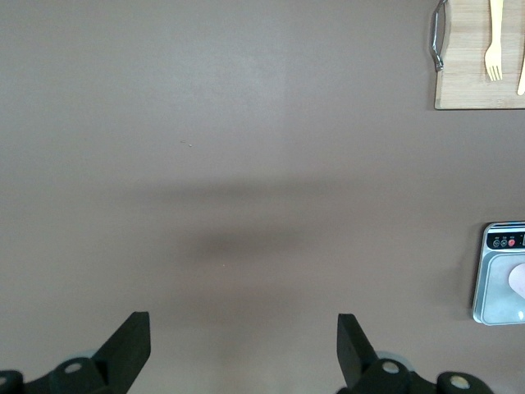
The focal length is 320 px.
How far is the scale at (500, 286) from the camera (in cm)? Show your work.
Physical size ≈ 19.6 cm
Opposite edges: (499, 222), (499, 324)
Size in pixels = 324 - 222 = 102 px
Distance = focal length · physical size / size in pixels = 320 · 19.6 / 102 = 61.5 cm
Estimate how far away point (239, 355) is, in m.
0.611
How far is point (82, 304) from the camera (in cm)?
56.5
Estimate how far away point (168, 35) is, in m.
0.478
